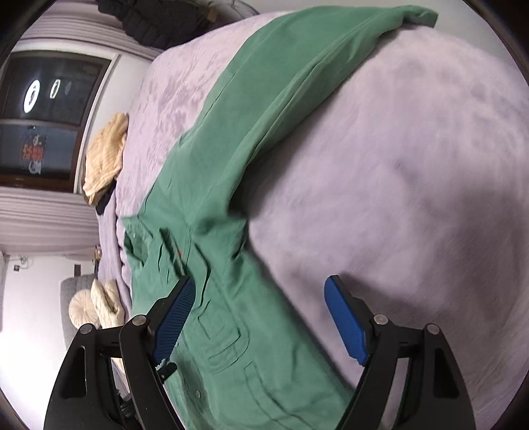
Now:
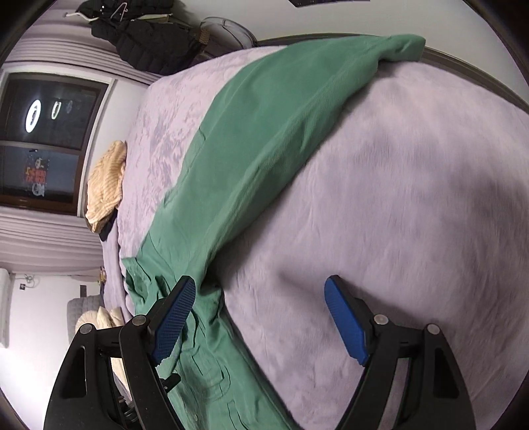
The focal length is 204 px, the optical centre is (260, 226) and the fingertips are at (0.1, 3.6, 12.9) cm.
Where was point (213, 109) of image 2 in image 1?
[245, 48]
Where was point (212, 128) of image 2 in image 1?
[244, 62]
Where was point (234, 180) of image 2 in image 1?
[270, 100]
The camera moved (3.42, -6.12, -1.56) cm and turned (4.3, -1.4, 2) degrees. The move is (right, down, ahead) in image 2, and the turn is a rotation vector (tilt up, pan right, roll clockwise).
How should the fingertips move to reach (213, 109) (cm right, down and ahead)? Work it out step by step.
In image 1: (245, 48)
Lens distortion: too large to triangulate
Depth by eye ~ 20.9 cm
Right of the camera ~ -5.5 cm
Down from the camera ~ -13.8 cm
From the fingertips = (right, down, depth) - fingertips = (-5.5, -13.8, 20.9) - (0.1, 3.6, 12.9) = (-5.6, -17.4, 8.0) cm
Between the fingers? no
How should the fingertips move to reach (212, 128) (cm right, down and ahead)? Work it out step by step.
In image 1: (244, 62)
Lens distortion: too large to triangulate
Depth by eye ~ 20.6 cm
Right of the camera ~ -5.4 cm
Down from the camera ~ -10.9 cm
From the fingertips = (right, down, depth) - fingertips = (-5.4, -10.9, 20.6) - (0.1, 3.6, 12.9) = (-5.5, -14.5, 7.7) cm
Between the fingers? no
